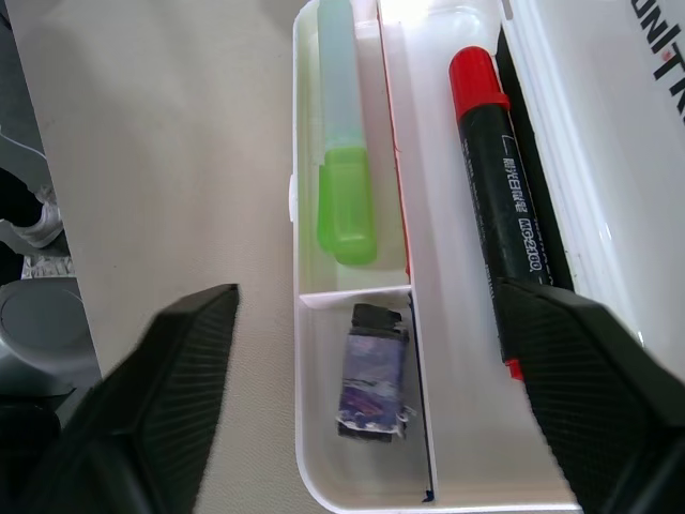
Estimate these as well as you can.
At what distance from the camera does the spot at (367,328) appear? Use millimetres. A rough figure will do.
~130 mm
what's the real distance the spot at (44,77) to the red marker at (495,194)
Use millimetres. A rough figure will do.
~237 mm
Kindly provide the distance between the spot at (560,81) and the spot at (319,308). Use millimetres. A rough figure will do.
~116 mm
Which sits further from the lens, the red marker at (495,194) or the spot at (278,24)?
The spot at (278,24)
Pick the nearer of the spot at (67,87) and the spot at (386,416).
The spot at (386,416)
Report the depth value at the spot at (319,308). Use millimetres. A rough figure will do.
~156 mm
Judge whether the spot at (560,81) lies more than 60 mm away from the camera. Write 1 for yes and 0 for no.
1
